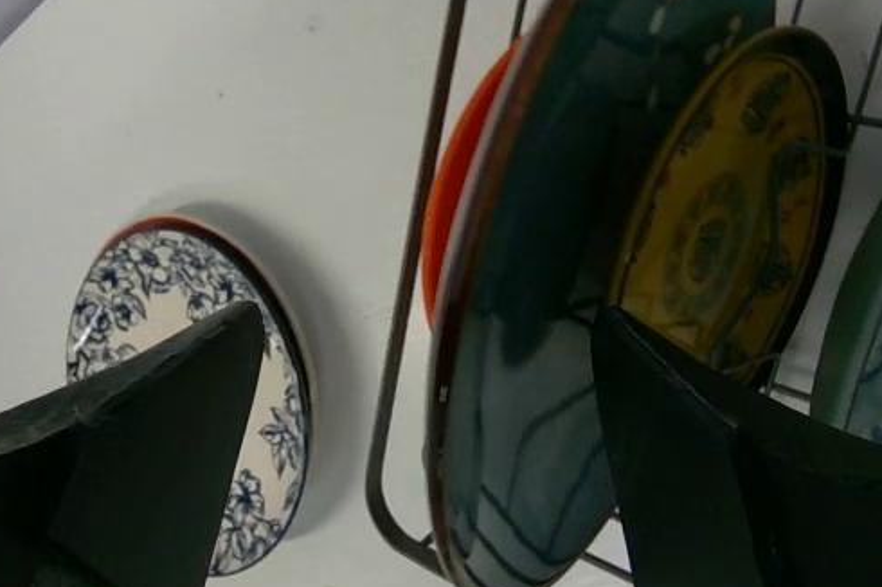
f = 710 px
Question: Which image direction, left or right, takes a centred tool away from the small blue-patterned plate at pixel column 166, row 272? Format: JSON
Answer: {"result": "right"}

Question: With x growing to the right, is centre_x minus the small blue-patterned plate at pixel column 166, row 272's x less than zero? Format: JSON
Answer: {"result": "no"}

